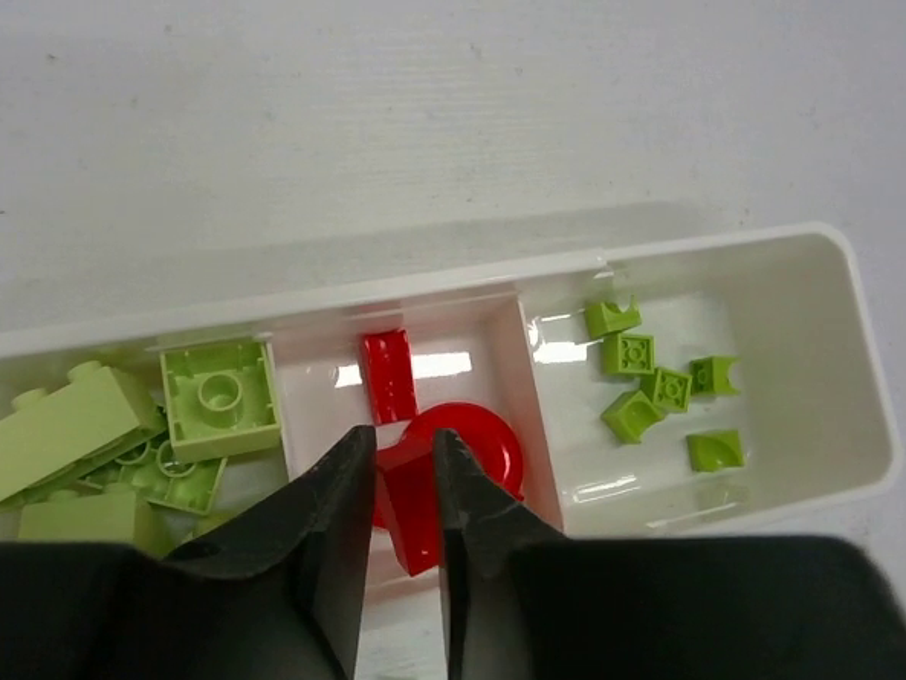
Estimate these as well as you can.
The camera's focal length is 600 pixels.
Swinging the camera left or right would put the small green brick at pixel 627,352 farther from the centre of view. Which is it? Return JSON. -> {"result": "left"}
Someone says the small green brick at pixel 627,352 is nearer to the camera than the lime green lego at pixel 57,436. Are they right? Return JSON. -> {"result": "no"}
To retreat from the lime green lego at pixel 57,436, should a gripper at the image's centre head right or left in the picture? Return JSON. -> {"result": "right"}
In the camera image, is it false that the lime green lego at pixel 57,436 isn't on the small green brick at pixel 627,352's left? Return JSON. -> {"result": "yes"}
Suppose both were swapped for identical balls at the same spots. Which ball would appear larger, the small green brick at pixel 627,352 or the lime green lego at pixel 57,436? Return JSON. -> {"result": "the lime green lego"}
